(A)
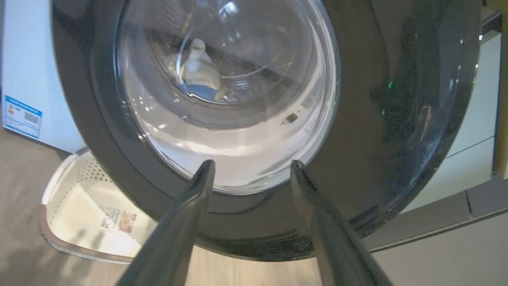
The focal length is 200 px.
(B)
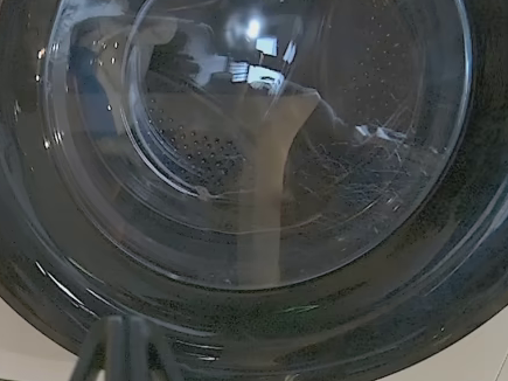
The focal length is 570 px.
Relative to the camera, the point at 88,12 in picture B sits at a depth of 418 millimetres.
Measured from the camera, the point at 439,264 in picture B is 450 millimetres away.
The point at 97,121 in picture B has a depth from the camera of 450 millimetres.
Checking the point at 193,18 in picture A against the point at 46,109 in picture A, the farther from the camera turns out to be the point at 46,109 in picture A.
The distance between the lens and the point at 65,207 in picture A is 438 millimetres.
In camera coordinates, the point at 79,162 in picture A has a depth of 407 millimetres.
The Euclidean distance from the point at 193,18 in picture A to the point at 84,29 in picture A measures 147 millimetres.
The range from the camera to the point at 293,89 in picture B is 443 millimetres.
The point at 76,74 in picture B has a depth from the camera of 435 millimetres.
